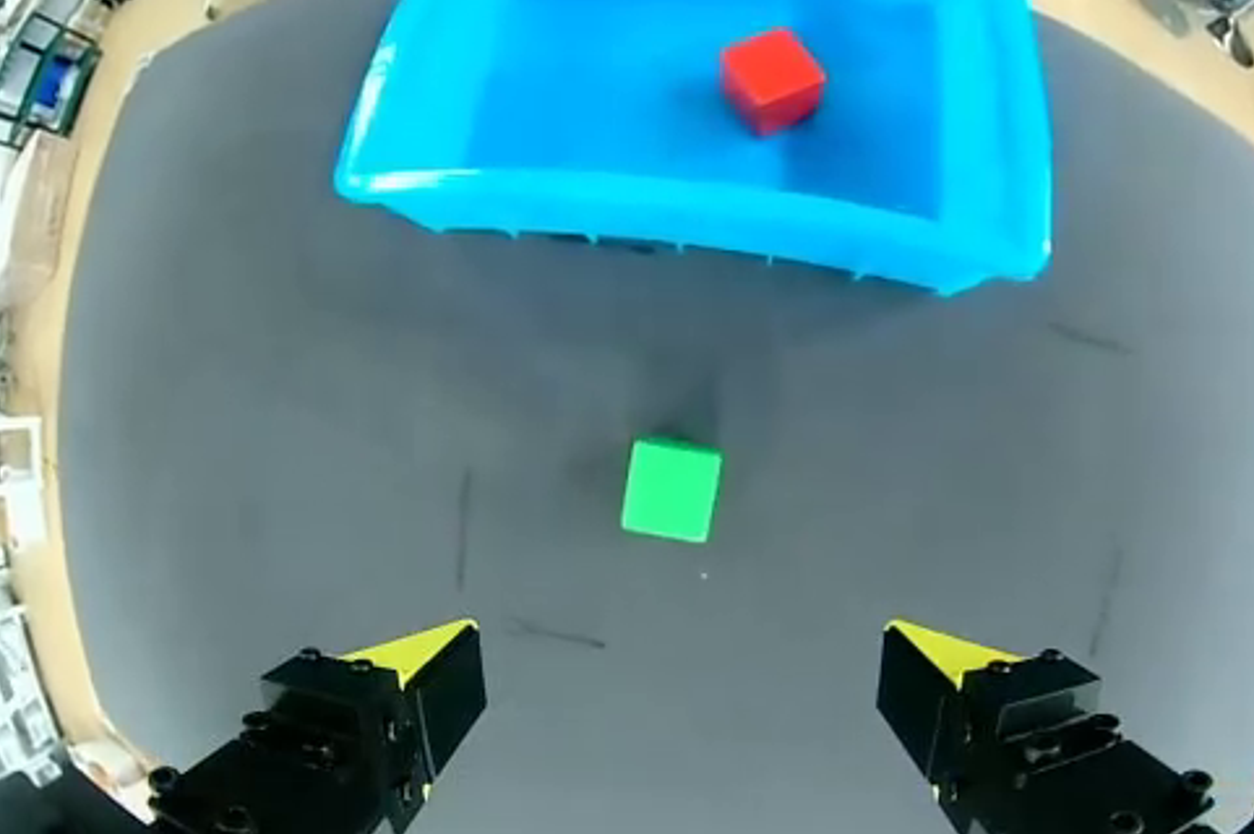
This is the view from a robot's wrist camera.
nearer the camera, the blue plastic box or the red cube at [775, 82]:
the red cube
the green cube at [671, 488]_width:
0.032m
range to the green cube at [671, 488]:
0.183m
